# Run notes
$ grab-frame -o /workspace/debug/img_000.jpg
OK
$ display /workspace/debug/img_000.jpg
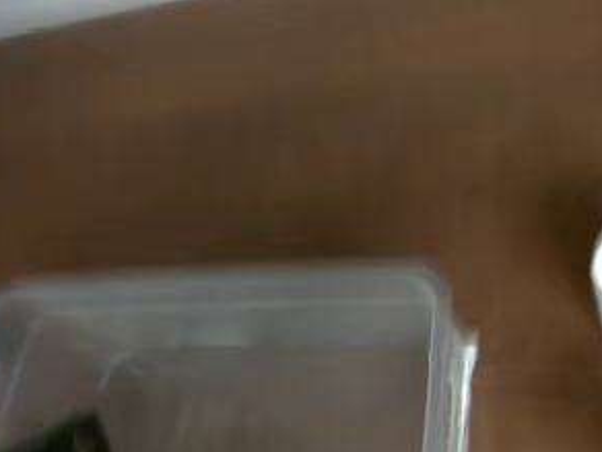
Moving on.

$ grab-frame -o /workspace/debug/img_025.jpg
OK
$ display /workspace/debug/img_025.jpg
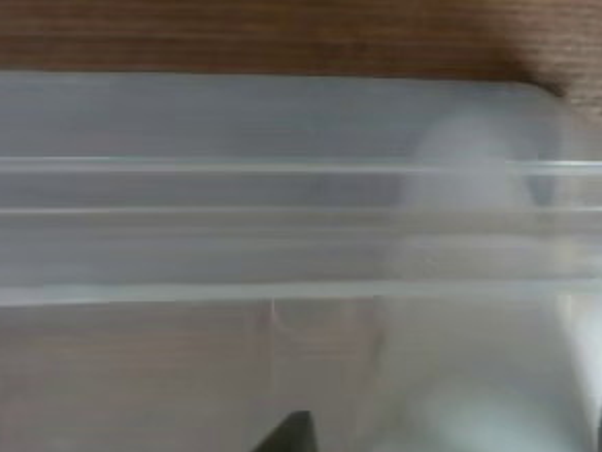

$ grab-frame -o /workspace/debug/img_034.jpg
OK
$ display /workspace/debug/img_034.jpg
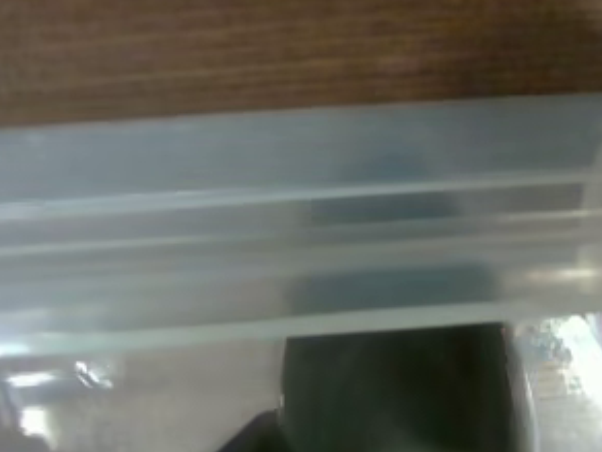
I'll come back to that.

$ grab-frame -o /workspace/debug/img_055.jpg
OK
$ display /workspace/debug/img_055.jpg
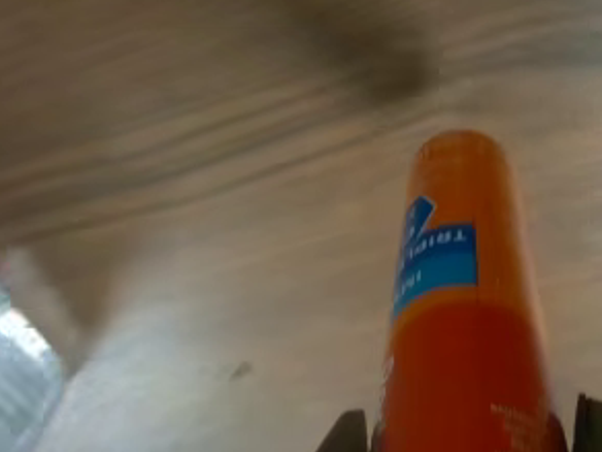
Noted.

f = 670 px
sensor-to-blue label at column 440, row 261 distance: 11 centimetres.
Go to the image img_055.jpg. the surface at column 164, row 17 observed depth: 19 centimetres.
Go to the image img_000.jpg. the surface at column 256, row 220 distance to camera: 54 centimetres.
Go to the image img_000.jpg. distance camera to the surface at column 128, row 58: 70 centimetres.
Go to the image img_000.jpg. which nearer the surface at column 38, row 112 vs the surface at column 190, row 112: The surface at column 190, row 112.
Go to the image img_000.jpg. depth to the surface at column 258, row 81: 60 centimetres.
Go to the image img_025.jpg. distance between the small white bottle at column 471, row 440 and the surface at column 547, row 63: 10 centimetres.
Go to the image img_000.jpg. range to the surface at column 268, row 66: 61 centimetres.
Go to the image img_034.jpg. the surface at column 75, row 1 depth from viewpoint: 14 centimetres.
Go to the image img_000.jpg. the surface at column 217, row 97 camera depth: 62 centimetres.
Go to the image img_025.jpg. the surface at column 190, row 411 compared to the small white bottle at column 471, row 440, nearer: The small white bottle at column 471, row 440.
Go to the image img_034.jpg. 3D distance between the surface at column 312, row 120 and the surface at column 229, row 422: 8 centimetres.
